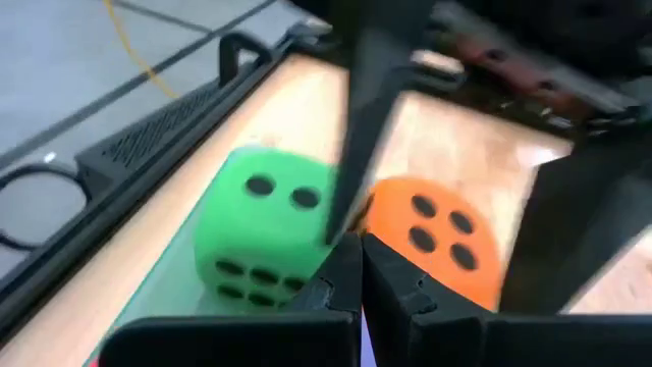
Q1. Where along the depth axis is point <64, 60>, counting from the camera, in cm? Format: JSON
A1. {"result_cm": 178.7}

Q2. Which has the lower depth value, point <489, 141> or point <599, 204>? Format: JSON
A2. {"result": "point <599, 204>"}

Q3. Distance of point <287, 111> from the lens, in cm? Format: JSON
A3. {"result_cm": 38.4}

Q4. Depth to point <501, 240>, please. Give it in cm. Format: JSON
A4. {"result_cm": 30.7}

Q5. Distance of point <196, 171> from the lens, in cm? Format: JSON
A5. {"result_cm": 28.9}

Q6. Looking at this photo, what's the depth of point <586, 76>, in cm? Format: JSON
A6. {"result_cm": 10.2}

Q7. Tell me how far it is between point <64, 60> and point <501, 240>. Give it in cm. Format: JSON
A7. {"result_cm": 230.7}

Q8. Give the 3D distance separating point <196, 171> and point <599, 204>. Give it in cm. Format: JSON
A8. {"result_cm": 27.7}

